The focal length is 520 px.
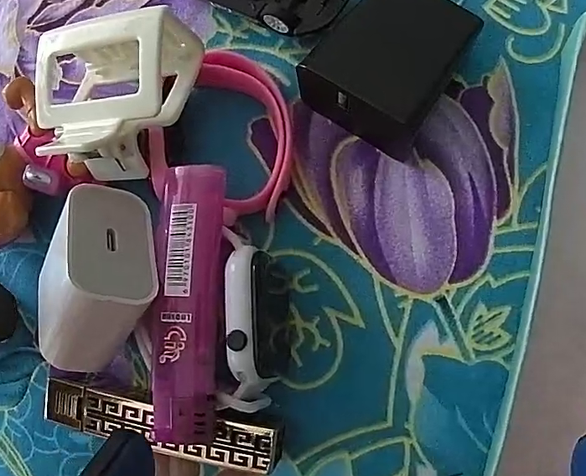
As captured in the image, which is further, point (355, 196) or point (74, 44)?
point (355, 196)

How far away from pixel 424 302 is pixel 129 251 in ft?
0.303

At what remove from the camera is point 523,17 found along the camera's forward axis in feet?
0.555

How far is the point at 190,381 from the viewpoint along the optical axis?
13.6cm

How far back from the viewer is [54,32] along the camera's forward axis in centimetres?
14.7

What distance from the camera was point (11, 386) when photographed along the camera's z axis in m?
0.176

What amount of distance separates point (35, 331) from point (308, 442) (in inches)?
4.36

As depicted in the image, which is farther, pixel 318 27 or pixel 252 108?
pixel 252 108

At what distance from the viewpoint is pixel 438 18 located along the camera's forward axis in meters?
0.150

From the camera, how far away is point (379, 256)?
0.541 feet

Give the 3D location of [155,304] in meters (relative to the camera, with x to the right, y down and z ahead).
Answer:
(-0.040, 0.018, 0.143)

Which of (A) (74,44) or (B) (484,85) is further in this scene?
(B) (484,85)

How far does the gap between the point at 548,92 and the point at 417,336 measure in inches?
3.94

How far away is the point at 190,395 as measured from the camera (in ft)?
0.442

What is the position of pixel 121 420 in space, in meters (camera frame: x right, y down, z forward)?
(-0.055, 0.055, 0.148)

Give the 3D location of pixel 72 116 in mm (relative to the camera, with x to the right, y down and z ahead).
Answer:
(-70, -39, 149)

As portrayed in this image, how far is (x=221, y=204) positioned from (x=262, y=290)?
0.090 ft

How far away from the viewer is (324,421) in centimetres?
15.7

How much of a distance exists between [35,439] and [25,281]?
6.0 centimetres

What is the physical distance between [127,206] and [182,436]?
7.0 centimetres

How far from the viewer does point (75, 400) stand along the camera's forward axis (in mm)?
152
